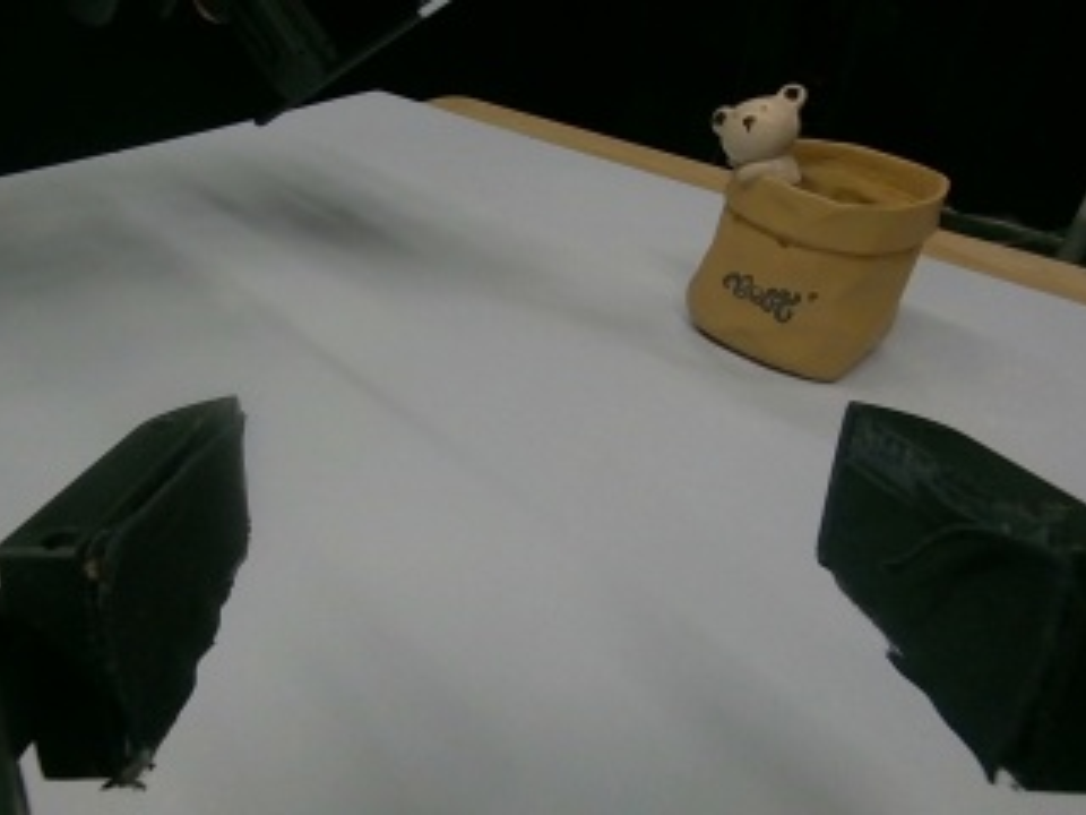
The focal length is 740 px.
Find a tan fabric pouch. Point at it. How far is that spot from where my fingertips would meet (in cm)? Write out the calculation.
Where the fingertips would meet: pixel (518, 450), depth ~ 11.2 cm
Tan fabric pouch: pixel (809, 256), depth ~ 27.8 cm
Forward = object depth - fingertip depth = 27.8 - 11.2 = 16.6 cm
Right of the fingertips ~ 12.3 cm
Down from the fingertips ~ -6.3 cm
Distance = sqrt(forward**2 + right**2 + down**2) = sqrt(16.6**2 + 12.3**2 + (-6.3)**2) = 21.6 cm
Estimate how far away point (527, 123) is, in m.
0.665
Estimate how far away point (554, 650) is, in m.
0.206
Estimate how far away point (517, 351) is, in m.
0.328
